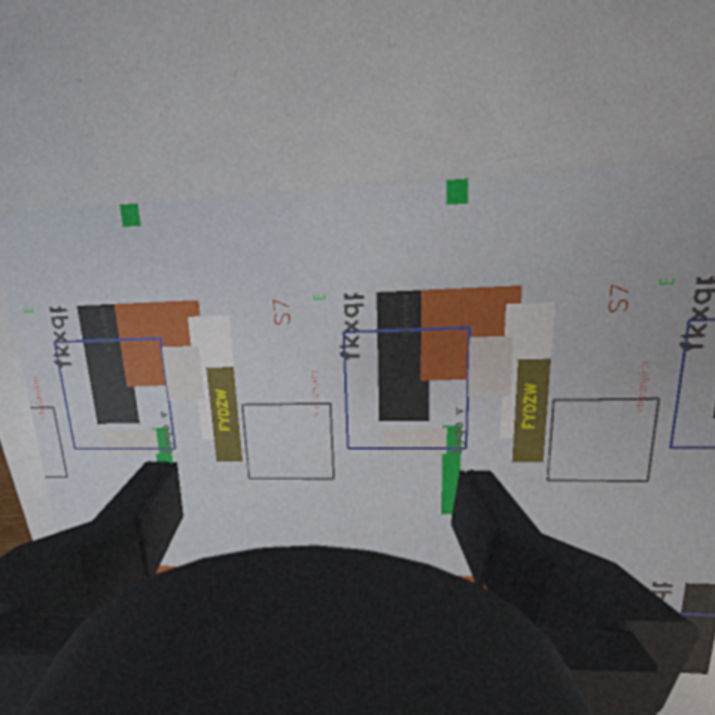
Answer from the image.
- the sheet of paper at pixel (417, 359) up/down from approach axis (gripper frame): Up by 2 cm.
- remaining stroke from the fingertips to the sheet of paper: 6 cm.
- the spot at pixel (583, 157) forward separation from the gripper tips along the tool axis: 6 cm.
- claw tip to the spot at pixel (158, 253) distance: 11 cm.
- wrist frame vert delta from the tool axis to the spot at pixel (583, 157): Up by 9 cm.
